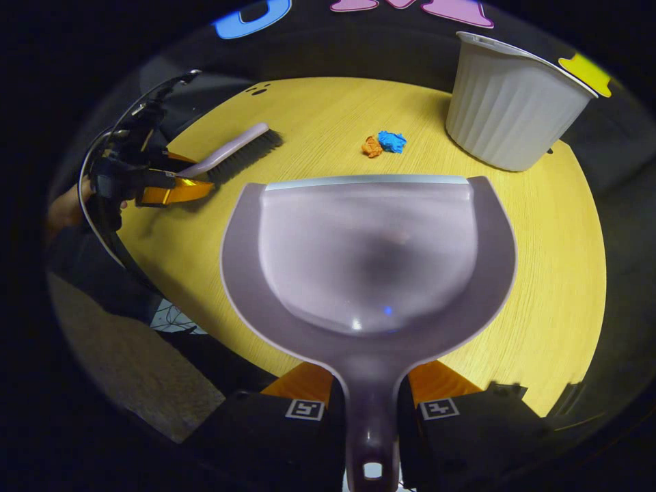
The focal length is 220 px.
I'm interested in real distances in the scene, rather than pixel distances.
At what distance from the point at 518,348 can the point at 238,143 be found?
19.72 inches

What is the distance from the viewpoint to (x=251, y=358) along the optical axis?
0.21 meters

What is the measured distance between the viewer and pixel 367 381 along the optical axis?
0.10 m

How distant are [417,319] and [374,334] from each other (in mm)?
34

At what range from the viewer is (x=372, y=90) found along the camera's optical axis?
418 millimetres

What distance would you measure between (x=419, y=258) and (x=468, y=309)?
2.31 inches

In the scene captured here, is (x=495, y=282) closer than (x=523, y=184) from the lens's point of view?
Yes

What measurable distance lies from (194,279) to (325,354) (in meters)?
0.25

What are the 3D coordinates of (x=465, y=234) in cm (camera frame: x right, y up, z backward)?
(11.1, 1.1, -15.2)

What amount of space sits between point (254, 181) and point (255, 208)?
162 millimetres

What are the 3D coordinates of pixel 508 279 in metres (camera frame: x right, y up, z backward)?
(0.115, -0.025, -0.104)

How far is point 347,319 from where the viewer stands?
0.16 metres

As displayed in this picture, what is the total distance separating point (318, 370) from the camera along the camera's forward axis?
0.361ft

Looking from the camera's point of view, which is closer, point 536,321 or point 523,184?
point 536,321

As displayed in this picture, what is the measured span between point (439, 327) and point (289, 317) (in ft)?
0.36

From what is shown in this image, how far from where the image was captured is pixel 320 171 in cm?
30.3

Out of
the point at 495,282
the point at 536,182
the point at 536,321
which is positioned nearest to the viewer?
the point at 495,282

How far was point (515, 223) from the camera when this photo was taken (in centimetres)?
21.5

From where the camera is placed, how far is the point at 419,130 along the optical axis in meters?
0.32

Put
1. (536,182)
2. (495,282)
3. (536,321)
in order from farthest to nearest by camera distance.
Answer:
1. (536,182)
2. (536,321)
3. (495,282)

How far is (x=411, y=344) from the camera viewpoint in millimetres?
122

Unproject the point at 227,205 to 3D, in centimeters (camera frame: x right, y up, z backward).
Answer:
(-16.0, 7.1, -31.3)
